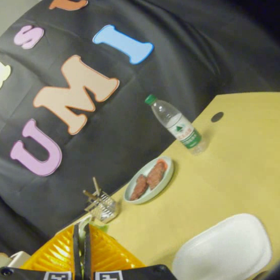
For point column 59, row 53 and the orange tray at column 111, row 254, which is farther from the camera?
point column 59, row 53
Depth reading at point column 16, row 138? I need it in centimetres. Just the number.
78.8
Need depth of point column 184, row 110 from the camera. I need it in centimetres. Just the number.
77.5
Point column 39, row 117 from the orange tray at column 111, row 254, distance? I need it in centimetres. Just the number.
90.5
